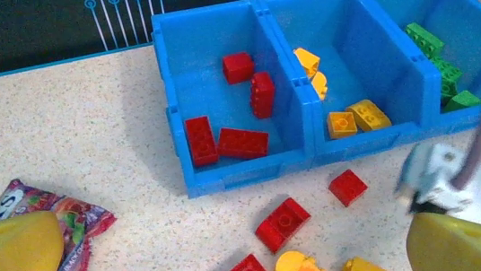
### What's the spacing between the jaw tips and the blue bin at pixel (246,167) in inches? Leave out the unit.
12

